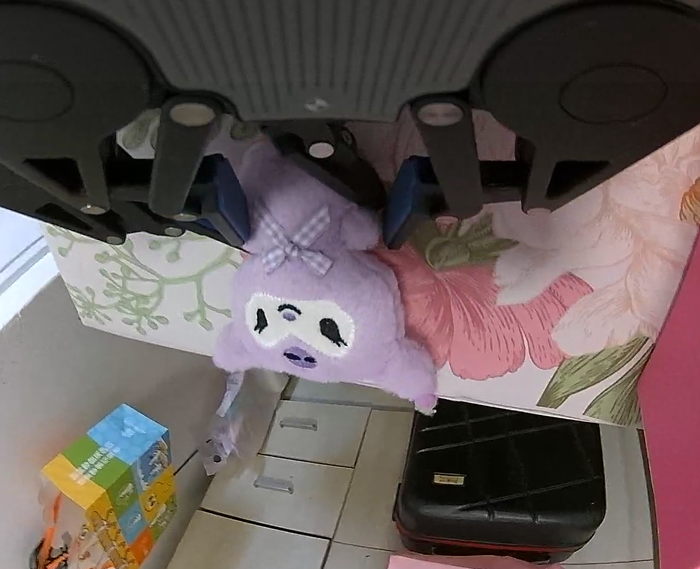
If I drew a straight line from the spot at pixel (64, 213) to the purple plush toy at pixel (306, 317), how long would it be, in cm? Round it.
10
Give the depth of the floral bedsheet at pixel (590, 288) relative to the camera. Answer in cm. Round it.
16
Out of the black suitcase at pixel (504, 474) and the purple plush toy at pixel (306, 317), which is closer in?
purple plush toy
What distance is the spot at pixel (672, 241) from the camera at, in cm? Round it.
14
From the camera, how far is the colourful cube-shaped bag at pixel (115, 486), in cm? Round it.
48
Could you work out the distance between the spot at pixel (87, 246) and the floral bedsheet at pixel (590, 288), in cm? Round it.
28
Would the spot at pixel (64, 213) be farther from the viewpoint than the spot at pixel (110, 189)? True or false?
true
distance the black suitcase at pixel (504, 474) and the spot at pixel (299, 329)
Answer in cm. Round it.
57
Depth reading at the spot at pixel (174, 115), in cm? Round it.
6
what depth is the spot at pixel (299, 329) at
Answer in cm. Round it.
17
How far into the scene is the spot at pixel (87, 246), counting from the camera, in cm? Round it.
23
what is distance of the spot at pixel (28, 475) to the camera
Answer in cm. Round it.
44
